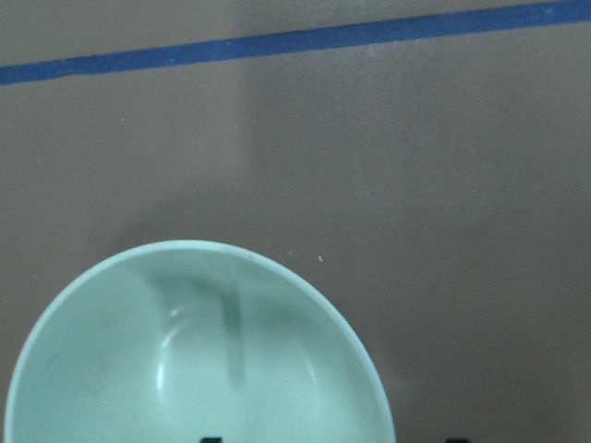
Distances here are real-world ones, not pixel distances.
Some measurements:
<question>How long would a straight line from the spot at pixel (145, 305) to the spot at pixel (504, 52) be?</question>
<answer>About 18.4 centimeters.</answer>
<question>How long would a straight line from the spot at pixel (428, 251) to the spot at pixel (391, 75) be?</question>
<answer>About 7.8 centimeters.</answer>
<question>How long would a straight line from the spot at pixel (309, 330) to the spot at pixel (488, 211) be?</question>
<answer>About 9.0 centimeters.</answer>
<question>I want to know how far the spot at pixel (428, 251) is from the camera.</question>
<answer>About 18.1 centimeters.</answer>
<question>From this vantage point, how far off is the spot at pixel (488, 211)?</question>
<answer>About 17.8 centimeters.</answer>
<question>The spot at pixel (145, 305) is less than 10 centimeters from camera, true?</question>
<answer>No.</answer>
